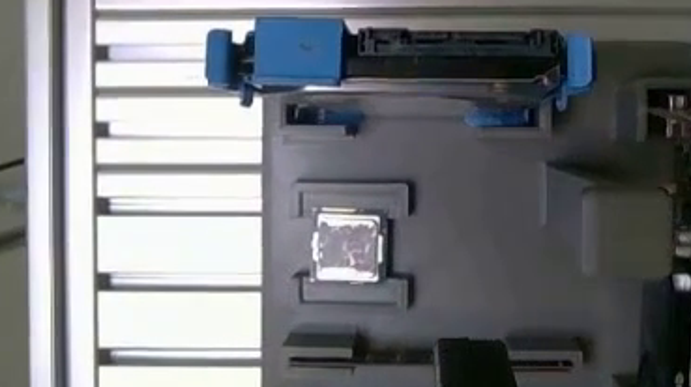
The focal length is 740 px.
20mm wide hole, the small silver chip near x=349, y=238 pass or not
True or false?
False
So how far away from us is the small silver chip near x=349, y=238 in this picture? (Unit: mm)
360mm
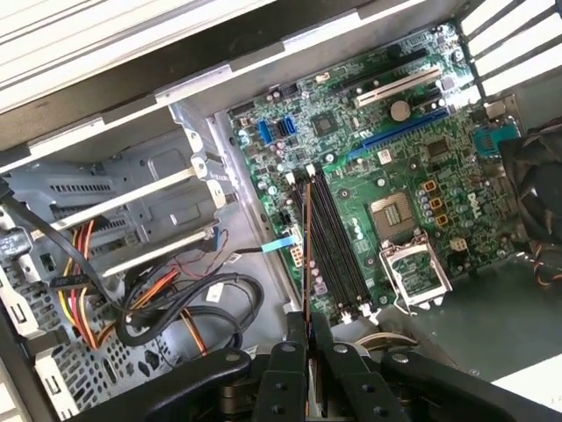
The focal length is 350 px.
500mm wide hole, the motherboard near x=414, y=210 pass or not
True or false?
True
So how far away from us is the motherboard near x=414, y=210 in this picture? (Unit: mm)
355mm
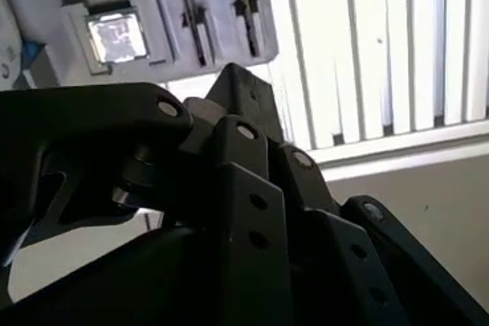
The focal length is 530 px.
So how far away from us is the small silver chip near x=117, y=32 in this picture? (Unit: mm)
348mm
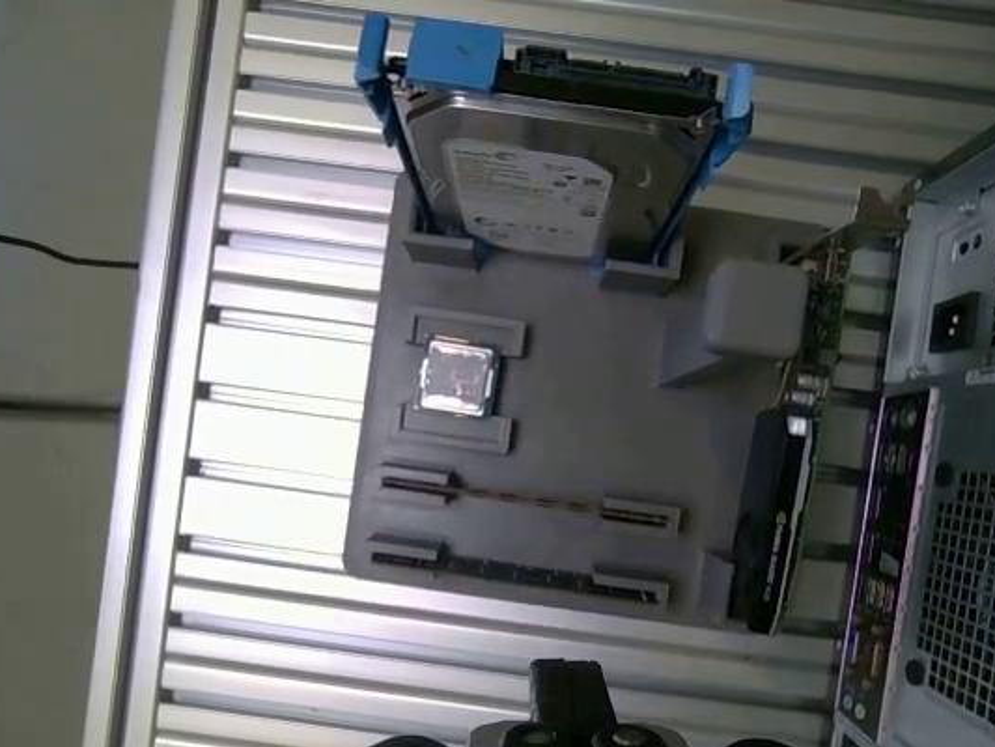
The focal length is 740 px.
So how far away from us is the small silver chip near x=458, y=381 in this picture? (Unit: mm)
353mm
